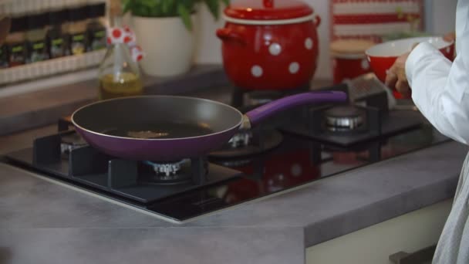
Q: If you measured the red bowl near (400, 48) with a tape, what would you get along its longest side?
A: 0.15 m
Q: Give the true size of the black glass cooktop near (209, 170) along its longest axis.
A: 0.74 m
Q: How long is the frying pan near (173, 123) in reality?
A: 0.46 m
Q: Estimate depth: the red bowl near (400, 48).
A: 2.25 m
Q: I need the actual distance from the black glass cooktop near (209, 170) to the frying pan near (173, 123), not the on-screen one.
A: 0.14 m
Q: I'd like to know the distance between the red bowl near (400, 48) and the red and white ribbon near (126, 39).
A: 0.53 m
